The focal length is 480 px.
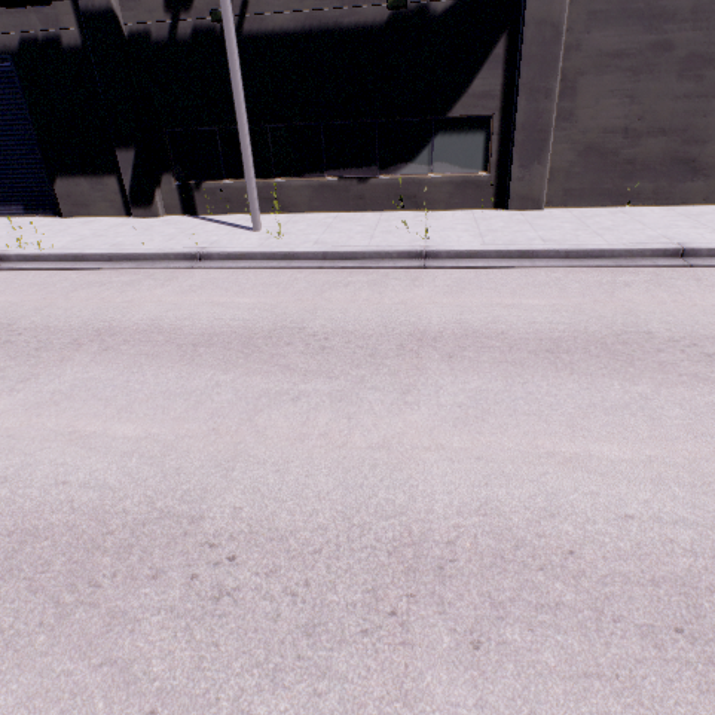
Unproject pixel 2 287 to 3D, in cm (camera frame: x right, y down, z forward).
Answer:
(-732, -147, 982)

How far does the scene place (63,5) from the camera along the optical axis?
11912mm

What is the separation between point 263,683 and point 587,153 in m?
13.3

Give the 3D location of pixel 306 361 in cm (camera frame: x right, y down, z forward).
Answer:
(-68, 4, 640)

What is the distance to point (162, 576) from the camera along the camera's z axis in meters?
3.64

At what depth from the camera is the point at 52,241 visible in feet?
39.6

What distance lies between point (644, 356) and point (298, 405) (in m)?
4.45

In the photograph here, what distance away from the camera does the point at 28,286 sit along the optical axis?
9817 millimetres

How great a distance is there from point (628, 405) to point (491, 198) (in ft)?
29.3

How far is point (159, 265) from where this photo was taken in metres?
10.4

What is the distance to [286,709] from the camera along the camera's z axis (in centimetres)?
283

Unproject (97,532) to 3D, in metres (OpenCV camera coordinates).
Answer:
(-2.14, 1.43, 4.03)

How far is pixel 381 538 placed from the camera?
151 inches

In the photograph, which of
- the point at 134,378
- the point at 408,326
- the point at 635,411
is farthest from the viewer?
the point at 408,326

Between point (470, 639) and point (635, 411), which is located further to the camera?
point (635, 411)

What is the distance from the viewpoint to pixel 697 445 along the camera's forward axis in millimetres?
4574

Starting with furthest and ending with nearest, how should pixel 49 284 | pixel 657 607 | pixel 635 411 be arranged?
pixel 49 284
pixel 635 411
pixel 657 607

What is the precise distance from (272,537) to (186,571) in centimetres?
66

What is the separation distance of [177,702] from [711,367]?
6.36 meters

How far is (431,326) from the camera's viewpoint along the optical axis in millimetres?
7182

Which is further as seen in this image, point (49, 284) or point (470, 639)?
point (49, 284)

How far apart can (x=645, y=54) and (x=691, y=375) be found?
31.0 ft

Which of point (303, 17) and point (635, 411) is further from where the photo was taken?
point (303, 17)
